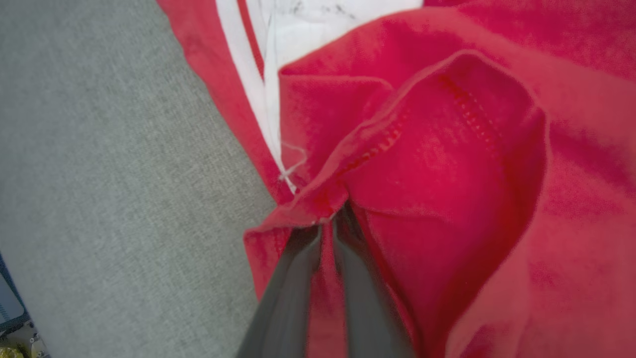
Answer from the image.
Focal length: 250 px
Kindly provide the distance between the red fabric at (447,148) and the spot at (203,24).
My estimate is 10.7 cm.

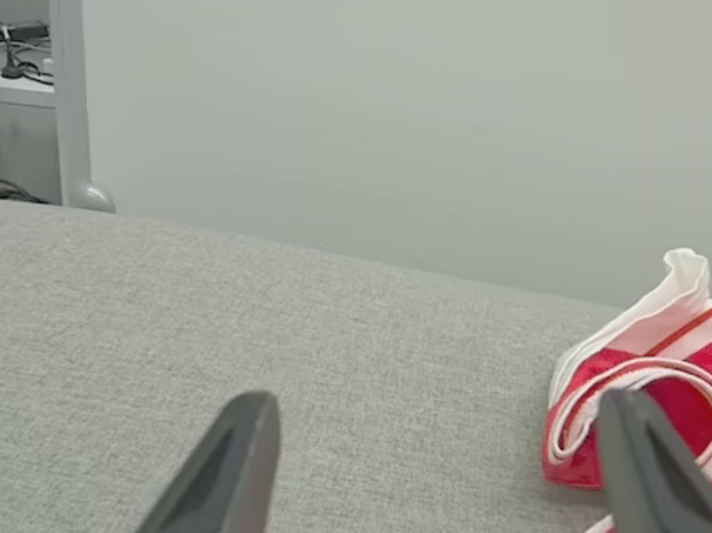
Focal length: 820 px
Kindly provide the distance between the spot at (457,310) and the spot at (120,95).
My estimate is 42.3 cm.

